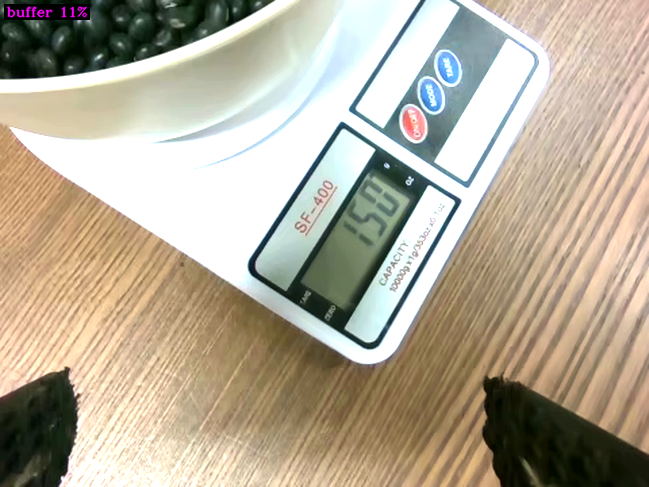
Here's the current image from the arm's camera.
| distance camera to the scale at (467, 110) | 18.0 cm. |
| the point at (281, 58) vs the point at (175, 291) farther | The point at (175, 291). |
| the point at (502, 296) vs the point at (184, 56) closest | The point at (184, 56). |
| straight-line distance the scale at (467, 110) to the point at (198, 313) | 13.5 cm. |
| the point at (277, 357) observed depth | 17.2 cm. |
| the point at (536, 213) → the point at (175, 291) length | 15.5 cm. |
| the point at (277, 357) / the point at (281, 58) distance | 11.1 cm. |
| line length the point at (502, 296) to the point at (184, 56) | 15.4 cm. |
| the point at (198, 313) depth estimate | 17.4 cm. |
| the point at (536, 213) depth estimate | 19.3 cm. |
